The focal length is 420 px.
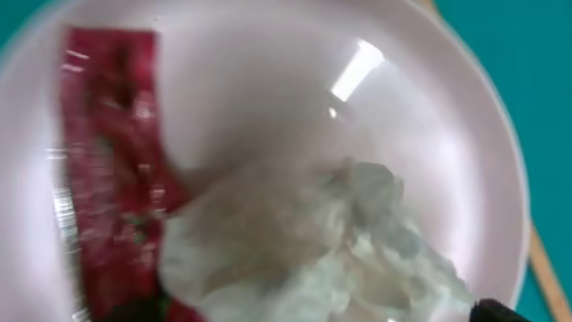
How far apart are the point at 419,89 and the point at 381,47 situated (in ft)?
0.07

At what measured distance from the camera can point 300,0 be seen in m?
0.14

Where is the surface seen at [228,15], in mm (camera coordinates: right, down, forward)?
(-19, -48, 140)

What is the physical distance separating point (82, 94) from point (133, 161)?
0.03 meters

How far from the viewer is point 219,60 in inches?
5.83

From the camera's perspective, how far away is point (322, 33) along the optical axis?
142mm

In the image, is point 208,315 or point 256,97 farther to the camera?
point 256,97

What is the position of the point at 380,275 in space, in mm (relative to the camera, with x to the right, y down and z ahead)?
(29, 35, 124)

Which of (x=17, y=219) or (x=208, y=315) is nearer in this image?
(x=208, y=315)

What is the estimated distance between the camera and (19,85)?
13.9 centimetres

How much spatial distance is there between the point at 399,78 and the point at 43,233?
0.14m

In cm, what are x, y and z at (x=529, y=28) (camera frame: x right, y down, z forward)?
(9.4, -5.1, 15.3)

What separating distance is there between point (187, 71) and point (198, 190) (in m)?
0.04

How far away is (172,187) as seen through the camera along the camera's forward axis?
14.7 centimetres

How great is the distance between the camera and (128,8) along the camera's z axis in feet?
0.45

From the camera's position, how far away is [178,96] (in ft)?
0.50

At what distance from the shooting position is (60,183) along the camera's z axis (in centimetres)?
15.2

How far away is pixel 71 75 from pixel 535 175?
17.4 centimetres

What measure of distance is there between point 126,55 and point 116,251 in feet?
0.21

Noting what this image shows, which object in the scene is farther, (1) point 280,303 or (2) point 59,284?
(2) point 59,284

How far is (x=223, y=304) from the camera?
0.12 m
